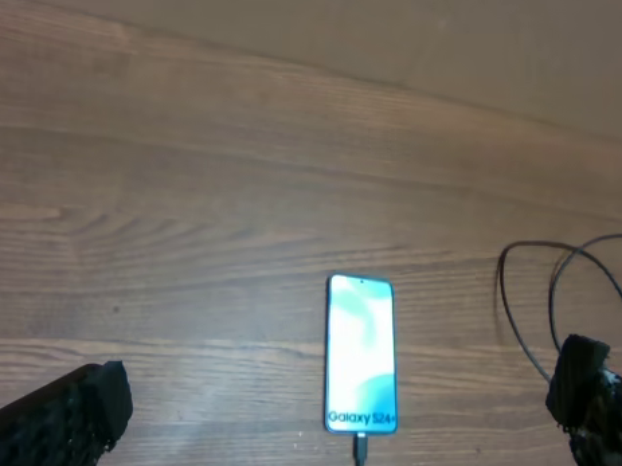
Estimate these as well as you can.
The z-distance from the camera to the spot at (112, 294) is 40.1 cm.
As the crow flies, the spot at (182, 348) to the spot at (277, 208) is 17.8 cm.
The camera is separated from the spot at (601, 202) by 68.3 cm.
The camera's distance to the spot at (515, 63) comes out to 60.1 cm.
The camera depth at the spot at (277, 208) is 49.0 cm.
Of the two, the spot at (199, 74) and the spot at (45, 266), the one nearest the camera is the spot at (45, 266).
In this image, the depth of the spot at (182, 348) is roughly 40.1 cm.
